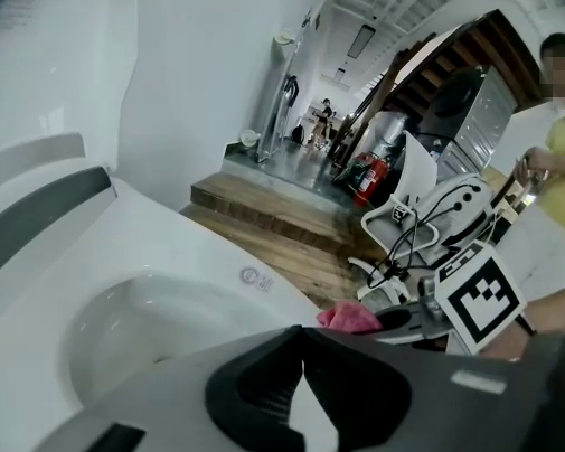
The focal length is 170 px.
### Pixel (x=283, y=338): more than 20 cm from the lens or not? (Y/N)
N.

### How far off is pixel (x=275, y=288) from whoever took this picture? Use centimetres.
Approximately 23.5 cm.

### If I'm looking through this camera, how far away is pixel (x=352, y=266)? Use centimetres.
Approximately 100.0 cm.

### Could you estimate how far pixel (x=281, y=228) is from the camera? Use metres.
Approximately 0.956 m.

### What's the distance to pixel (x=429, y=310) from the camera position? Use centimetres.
Approximately 12.1 cm.

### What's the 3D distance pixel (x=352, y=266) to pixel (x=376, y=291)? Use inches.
Approximately 8.5 in.

